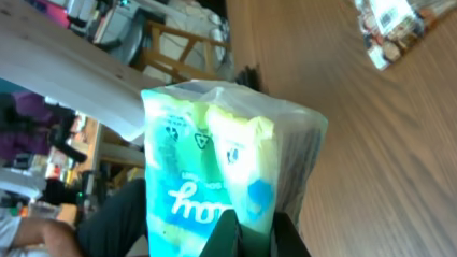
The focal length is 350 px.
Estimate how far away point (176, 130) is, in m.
0.10
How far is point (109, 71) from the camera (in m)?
0.34
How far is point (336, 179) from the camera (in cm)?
37.7
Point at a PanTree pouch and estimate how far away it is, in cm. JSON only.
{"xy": [233, 140], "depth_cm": 8.3}
